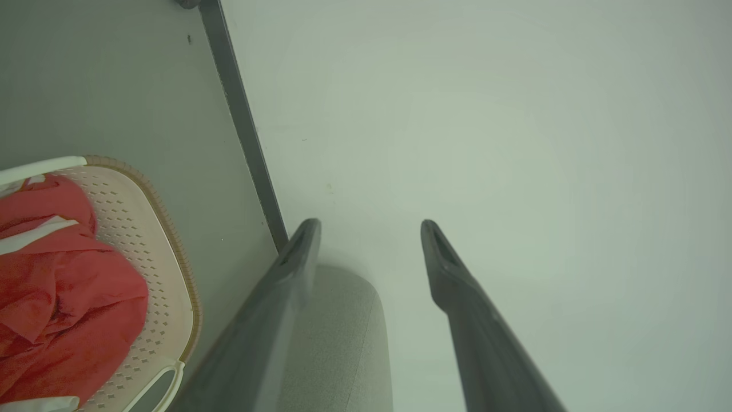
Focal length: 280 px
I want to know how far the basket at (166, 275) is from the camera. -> I'd say 35.4 cm.
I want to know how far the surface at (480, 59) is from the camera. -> I'd say 47.5 cm.
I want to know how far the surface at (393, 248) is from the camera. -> I'd say 72.4 cm.
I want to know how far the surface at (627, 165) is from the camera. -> I'd say 46.9 cm.
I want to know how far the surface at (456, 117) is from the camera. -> I'd say 52.6 cm.
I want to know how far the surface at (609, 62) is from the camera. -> I'd say 41.1 cm.
